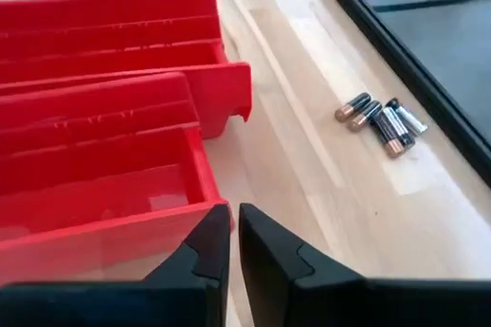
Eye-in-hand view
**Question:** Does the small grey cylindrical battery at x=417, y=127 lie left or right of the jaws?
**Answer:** Right

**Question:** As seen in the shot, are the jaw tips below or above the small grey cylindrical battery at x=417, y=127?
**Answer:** Below

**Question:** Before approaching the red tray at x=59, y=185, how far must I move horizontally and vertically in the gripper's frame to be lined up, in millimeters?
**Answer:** Left by 137 mm and down by 53 mm

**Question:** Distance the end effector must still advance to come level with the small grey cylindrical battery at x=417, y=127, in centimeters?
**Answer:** 23.1 cm

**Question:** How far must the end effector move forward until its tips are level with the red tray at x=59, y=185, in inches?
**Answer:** 5.9 in

